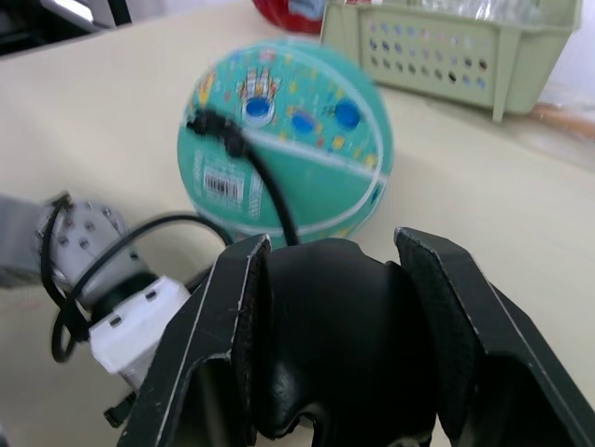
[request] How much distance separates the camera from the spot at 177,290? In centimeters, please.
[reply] 19.1 cm
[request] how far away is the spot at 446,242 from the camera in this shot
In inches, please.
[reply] 3.0 in
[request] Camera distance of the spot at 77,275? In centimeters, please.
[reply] 22.6 cm
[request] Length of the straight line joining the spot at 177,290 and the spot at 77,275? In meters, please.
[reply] 0.082 m
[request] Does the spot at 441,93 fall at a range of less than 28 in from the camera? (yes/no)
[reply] Yes
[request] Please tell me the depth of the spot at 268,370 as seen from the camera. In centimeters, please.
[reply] 6.8 cm
